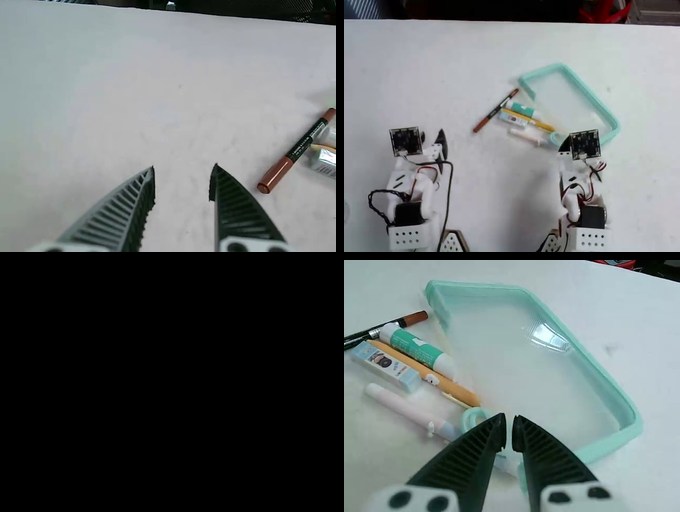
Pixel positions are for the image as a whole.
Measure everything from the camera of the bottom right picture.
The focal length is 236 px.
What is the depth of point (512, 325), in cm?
27.4
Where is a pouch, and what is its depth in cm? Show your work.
Pixel: (517, 360)
Opposite edges: (429, 282), (591, 461)
Size in pixels = sqrt((591 - 429)**2 + (461 - 282)**2) = 241 px
Actual size ~ 24.0 cm
Distance = focal length * actual size / size in pixels = 236 * 24.0 / 241 = 23.5 cm
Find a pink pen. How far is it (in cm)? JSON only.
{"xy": [402, 404], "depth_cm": 19.0}
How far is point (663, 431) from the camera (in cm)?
23.4
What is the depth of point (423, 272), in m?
0.297
